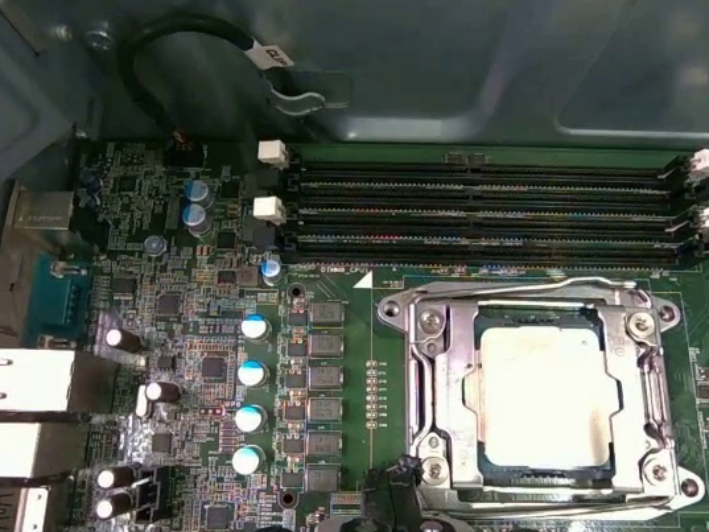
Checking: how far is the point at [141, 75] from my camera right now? 0.160m
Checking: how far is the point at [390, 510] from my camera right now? 0.125m
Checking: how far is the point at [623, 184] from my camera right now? 0.189m
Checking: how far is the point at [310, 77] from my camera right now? 0.168m
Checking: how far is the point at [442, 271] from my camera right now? 0.182m
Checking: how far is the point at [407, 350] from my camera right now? 0.172m
